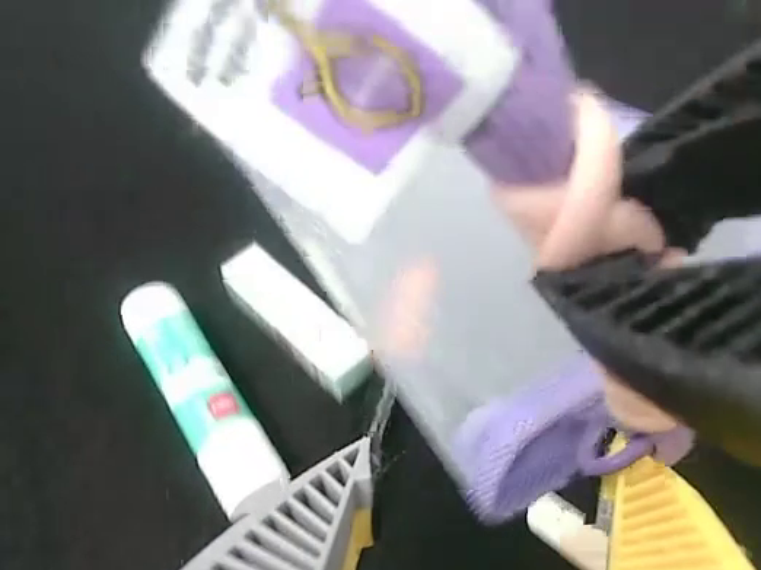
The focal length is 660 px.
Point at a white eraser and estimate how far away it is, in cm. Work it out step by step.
Pixel: (301, 321)
Endpoints: (233, 256), (362, 381)
Span in the image = sqrt((362 - 233)^2 + (381 - 256)^2) = 180 px
Real span ≈ 6.4 cm
Depth = focal length * real span / span in the image = 660 * 6.4 / 180 = 23.5 cm
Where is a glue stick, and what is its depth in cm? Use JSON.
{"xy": [198, 401], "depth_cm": 20.0}
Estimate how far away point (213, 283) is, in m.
0.250
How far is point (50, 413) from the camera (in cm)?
22.1
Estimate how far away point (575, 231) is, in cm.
9.2
